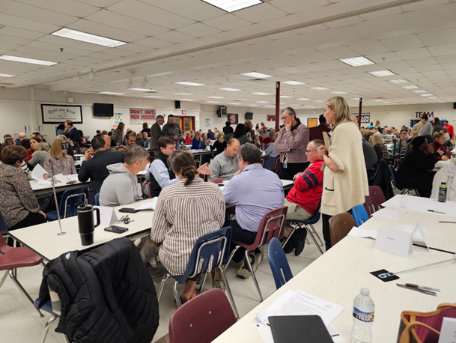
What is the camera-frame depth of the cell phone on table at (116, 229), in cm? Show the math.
Edges: (105, 227), (126, 231)
Physical span across the view ≈ 15.4 cm
Span in the image = sqrt((126 - 105)^2 + (231 - 227)^2) = 21 px
Focal length ≈ 310 px
Distance from the camera = focal length * physical span / span in the image = 310 * 15.4 / 21 = 227.3 cm
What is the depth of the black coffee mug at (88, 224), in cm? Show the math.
Edges: (87, 204), (90, 244)
Physical span across the view ≈ 25.7 cm
Span in the image = sqrt((90 - 87)^2 + (244 - 204)^2) = 40 px
Distance from the camera = focal length * physical span / span in the image = 310 * 25.7 / 40 = 199.2 cm
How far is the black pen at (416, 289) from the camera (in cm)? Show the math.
Edges: (396, 283), (436, 292)
Physical span across the view ≈ 17.8 cm
Span in the image = sqrt((436 - 396)^2 + (292 - 283)^2) = 41 px
Distance from the camera = focal length * physical span / span in the image = 310 * 17.8 / 41 = 134.6 cm
